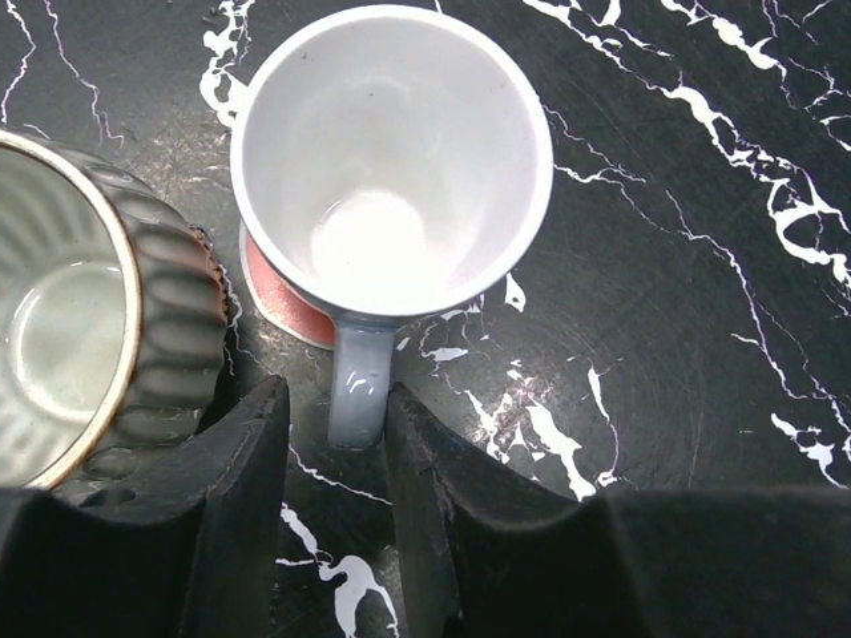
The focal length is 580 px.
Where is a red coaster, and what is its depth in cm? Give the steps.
Position in the image: (285, 309)
Edge pixels: (240, 257), (325, 349)
Size in pixels = √((325 - 240)² + (349 - 257)²) = 125 px
Physical size ≈ 4.5 cm
Depth = focal length · physical size / size in pixels = 580 · 4.5 / 125 = 20.9 cm
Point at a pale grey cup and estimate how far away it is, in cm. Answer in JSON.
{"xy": [394, 152], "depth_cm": 16.0}
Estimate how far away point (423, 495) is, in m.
0.08
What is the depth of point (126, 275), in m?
0.12
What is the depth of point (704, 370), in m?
0.21
